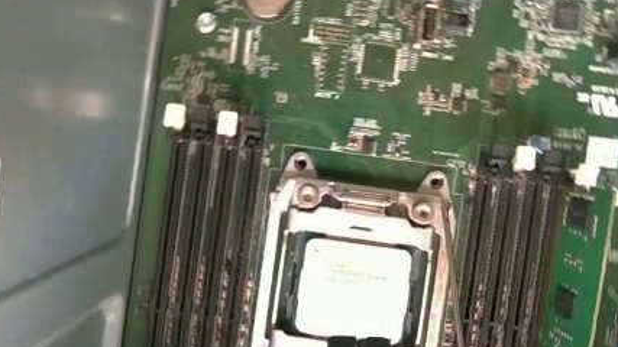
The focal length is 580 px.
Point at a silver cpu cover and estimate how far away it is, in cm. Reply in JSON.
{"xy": [356, 256], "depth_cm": 22.7}
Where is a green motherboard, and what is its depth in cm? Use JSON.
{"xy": [385, 58], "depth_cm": 23.5}
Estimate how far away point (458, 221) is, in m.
0.23
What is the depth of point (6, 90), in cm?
13.3
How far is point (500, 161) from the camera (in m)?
0.22
